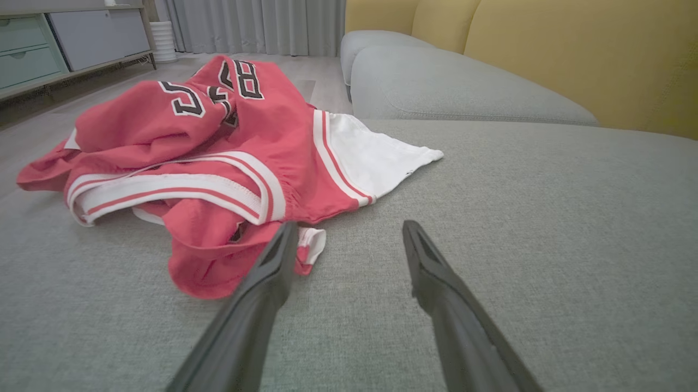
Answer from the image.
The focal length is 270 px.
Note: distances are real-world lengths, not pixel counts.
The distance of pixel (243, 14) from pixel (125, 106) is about 3.721 meters.
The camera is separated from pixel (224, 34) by 3.129 meters.
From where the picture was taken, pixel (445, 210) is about 0.217 meters away.
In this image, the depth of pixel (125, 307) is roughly 0.147 meters.
